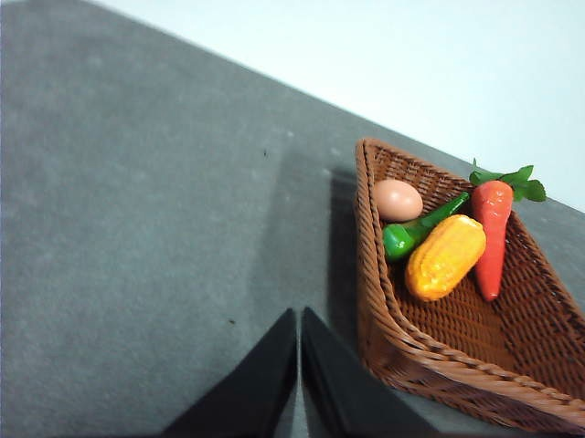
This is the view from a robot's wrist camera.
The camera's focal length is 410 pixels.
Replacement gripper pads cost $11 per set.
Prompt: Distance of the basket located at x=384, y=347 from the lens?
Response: Around 24.6 cm

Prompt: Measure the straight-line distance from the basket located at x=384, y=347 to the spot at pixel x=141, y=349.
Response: Around 13.8 cm

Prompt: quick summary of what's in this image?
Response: A brown woven basket holding an egg-like item and red, yellow and green toy-like produce sits on a dark gray surface, with a dark gripper at the bottom edge.

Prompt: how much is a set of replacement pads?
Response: $11 per set

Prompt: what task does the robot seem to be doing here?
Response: It looks like a pick-and-place task with toy-like food and a basket, though the gripper isn't visibly holding anything.

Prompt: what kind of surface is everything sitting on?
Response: A dark gray, speckled surface.

